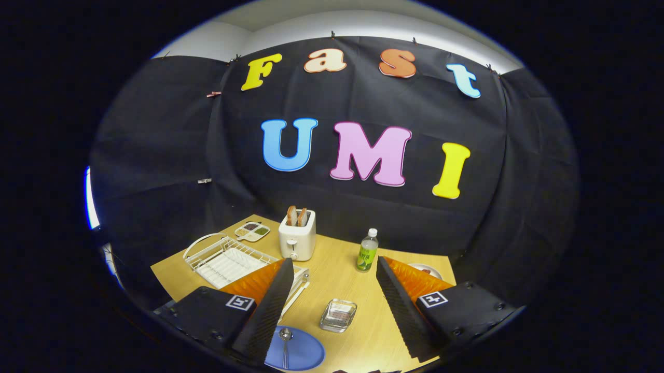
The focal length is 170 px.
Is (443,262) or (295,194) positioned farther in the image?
(295,194)

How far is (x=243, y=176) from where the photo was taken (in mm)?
930

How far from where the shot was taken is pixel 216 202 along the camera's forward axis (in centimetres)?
95.4

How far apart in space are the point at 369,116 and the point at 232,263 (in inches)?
35.64

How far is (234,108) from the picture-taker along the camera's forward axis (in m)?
0.82

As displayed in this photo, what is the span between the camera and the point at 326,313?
30.9 cm

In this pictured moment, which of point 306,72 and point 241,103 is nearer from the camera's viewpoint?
point 306,72

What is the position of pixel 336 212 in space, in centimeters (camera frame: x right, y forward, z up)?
(-0.1, 84.3, -11.1)

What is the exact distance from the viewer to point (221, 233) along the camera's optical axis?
0.68 metres

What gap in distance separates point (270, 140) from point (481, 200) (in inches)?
46.63

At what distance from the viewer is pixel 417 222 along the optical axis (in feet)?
2.48

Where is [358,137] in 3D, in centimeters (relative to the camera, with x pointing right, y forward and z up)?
(9.9, 72.1, 28.6)

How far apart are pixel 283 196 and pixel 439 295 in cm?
90.1

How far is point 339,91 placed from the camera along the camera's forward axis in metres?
0.68

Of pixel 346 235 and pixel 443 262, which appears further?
pixel 346 235

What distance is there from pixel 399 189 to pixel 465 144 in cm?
43.4

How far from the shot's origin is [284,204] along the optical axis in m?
0.91
